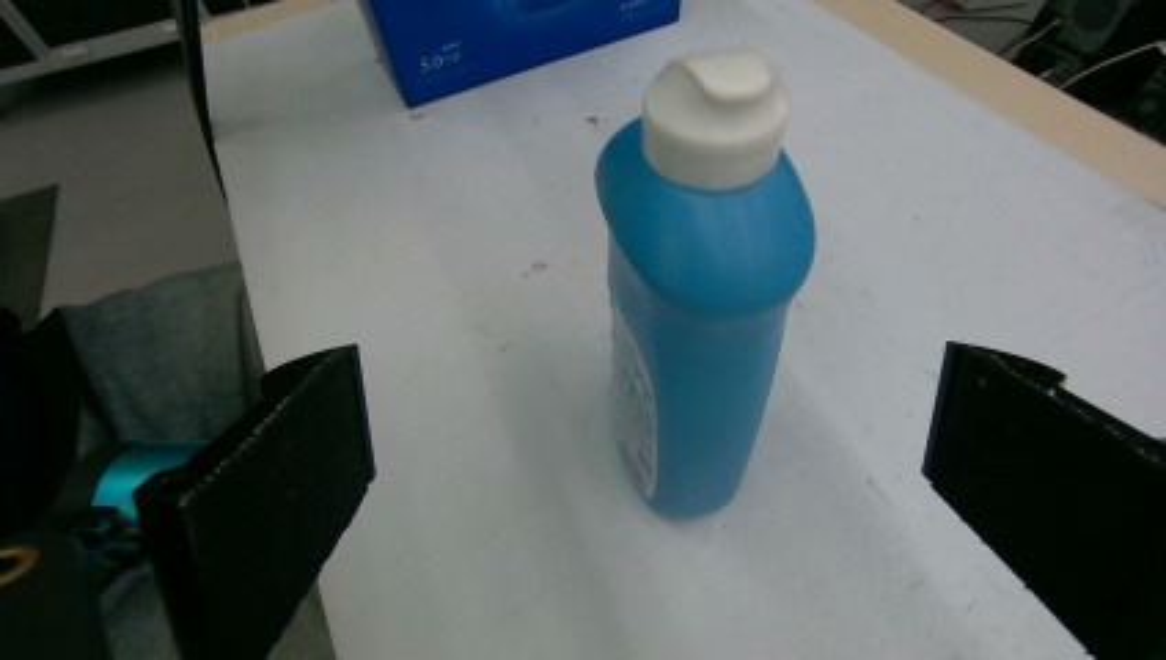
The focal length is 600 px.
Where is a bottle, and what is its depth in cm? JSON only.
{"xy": [697, 185], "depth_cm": 13.6}
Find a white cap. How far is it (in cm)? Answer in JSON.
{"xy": [713, 100], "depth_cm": 12.2}
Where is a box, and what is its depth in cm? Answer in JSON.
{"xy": [455, 45], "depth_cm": 44.2}
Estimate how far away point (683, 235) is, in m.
0.14
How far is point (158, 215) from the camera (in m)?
1.49
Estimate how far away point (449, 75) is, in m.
0.46
